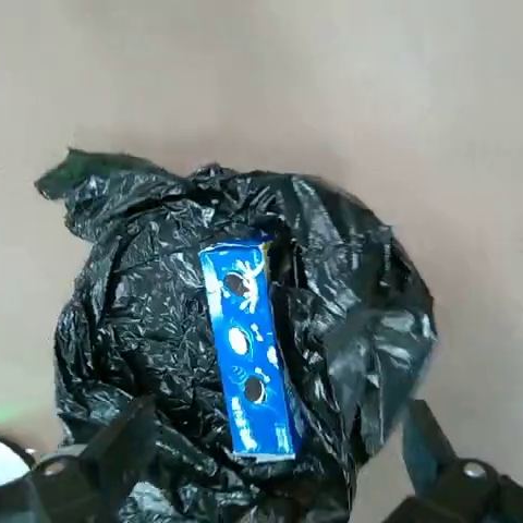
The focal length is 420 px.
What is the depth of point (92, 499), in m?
0.079
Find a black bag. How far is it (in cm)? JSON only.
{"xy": [133, 337], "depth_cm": 42.5}
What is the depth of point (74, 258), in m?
0.436
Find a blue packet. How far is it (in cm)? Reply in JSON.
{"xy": [266, 425], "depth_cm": 34.0}
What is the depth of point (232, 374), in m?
0.338
